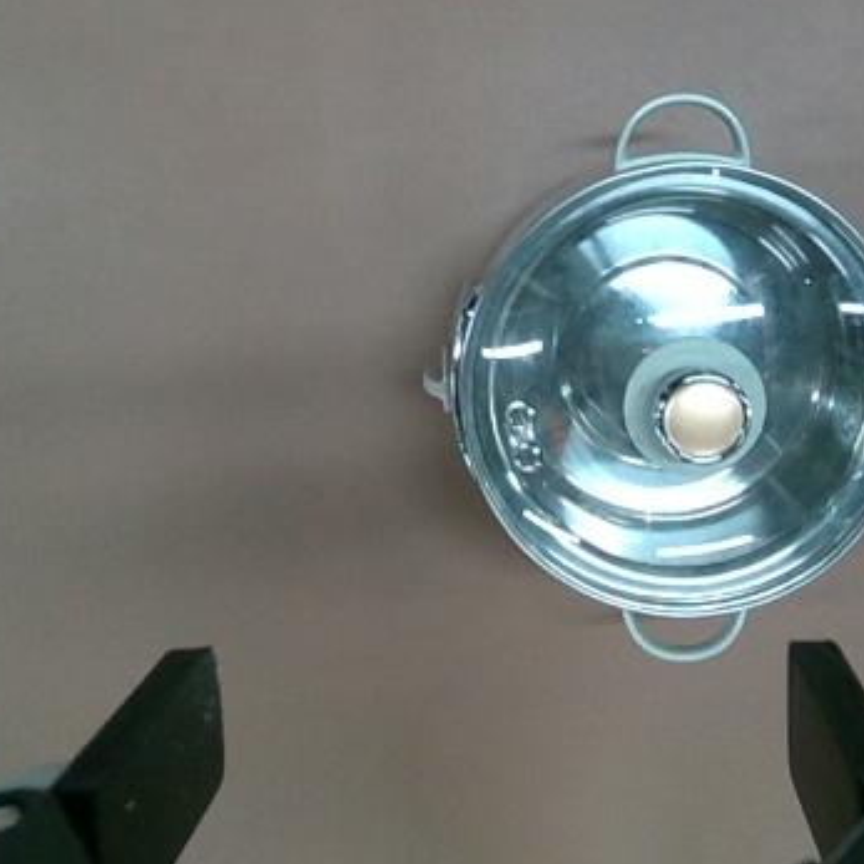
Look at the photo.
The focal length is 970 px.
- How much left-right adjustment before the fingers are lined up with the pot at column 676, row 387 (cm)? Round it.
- right: 7 centimetres
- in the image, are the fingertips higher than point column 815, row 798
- yep
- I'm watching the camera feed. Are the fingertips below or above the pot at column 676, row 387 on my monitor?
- below
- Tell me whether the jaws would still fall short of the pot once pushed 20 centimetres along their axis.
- yep
